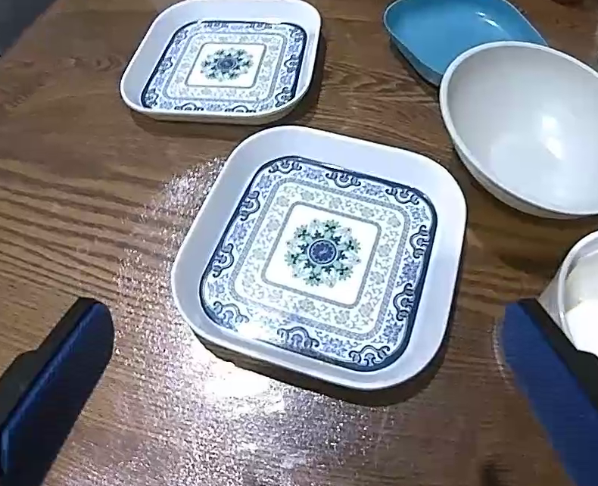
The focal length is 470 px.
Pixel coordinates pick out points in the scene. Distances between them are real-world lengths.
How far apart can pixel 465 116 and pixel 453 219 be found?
0.07 metres

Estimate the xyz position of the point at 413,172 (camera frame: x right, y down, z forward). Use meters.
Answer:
(0.072, -0.043, 0.282)

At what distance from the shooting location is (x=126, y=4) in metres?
0.41

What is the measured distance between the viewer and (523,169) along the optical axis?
287mm

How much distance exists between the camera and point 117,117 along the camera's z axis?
332mm

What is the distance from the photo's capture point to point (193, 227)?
260 millimetres

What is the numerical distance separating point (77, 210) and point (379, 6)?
0.32 m

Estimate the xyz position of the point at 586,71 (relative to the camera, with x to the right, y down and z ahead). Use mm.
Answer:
(202, -113, 263)

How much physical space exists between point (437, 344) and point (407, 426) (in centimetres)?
4.6

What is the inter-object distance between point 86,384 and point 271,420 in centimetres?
14.6

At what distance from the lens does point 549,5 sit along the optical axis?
0.40 meters

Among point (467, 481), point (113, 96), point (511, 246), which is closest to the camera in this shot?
point (467, 481)

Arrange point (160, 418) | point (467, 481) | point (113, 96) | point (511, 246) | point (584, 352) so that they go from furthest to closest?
point (113, 96) → point (511, 246) → point (160, 418) → point (467, 481) → point (584, 352)

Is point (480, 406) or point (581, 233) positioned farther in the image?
point (581, 233)

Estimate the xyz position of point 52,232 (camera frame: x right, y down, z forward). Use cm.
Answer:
(-16.7, -0.2, 28.4)

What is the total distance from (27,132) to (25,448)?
337 millimetres

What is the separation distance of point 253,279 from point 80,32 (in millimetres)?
328

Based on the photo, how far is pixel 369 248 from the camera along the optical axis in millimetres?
268

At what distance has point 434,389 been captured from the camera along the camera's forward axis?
230 mm

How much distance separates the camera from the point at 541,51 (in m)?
0.27

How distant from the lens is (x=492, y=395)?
0.23 meters

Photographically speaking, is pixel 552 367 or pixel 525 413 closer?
pixel 552 367
